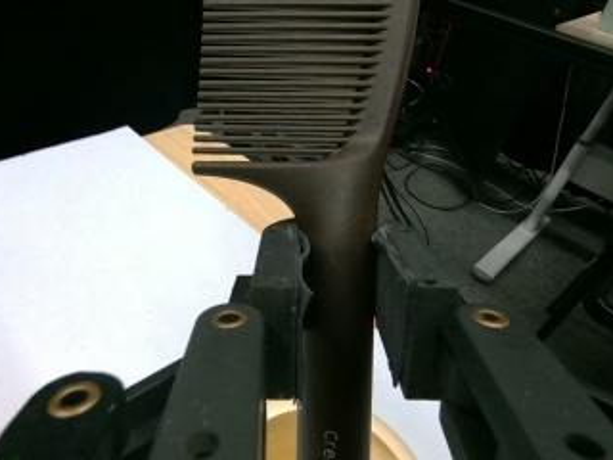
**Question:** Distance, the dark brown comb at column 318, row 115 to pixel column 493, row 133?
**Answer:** Around 161.2 centimetres.

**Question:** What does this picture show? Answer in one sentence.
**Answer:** A black two-jawed gripper holds a dark brown comb upright by its handle in front of a table with a white sheet on it, with cables and a grey floor in the background.

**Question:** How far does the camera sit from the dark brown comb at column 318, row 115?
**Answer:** About 8.6 centimetres from the camera.

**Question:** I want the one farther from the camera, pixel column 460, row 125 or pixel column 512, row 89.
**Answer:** Pixel column 460, row 125 is further.

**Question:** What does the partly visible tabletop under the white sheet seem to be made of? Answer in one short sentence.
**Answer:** It seems to be made of light-coloured wood.

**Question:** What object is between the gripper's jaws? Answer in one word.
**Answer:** Comb

